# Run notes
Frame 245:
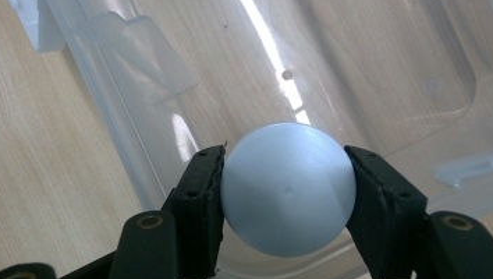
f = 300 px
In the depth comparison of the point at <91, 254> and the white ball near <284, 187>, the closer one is the white ball near <284, 187>.
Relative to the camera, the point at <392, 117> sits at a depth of eighteen centimetres.
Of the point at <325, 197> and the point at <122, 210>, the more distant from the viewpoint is the point at <122, 210>.
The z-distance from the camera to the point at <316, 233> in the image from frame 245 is eight centimetres.
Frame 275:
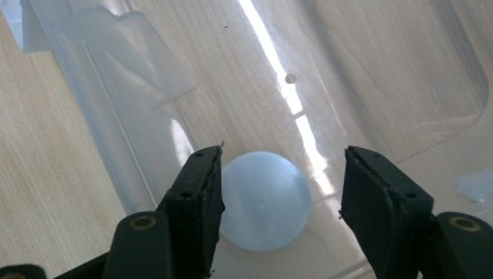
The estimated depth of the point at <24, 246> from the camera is eighteen centimetres.
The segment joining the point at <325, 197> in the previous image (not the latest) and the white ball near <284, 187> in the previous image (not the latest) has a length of one centimetre.
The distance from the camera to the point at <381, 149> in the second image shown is seventeen centimetres.
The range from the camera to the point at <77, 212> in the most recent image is eighteen centimetres.
